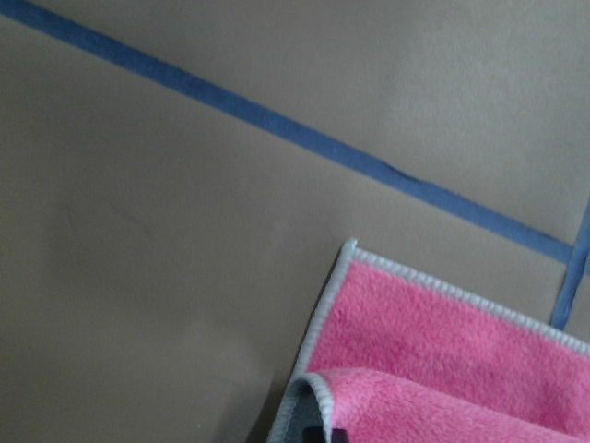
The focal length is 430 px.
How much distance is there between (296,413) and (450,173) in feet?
0.44

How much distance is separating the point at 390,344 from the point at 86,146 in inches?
6.50

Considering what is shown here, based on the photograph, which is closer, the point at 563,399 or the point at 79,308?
the point at 79,308

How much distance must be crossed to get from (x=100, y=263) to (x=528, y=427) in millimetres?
196

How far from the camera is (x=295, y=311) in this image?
19.9 centimetres

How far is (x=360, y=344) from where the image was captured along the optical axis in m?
0.20

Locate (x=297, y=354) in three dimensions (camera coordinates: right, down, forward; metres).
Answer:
(0.001, 0.061, 0.199)

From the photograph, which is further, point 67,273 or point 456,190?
point 456,190

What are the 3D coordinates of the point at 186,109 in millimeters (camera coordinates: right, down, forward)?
(-50, -52, 196)

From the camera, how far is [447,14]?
21.4 centimetres

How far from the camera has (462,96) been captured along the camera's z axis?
21.4 cm

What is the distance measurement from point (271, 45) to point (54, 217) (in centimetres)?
12.5

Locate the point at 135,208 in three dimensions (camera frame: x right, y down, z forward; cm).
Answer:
(-7.1, -0.7, 19.2)

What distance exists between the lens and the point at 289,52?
20.3 cm

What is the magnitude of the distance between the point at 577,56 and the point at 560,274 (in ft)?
0.37

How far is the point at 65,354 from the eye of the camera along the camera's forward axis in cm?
18.6

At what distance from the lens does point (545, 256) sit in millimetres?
216

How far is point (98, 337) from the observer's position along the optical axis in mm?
188

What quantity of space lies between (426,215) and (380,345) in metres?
0.07

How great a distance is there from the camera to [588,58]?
22.4 cm
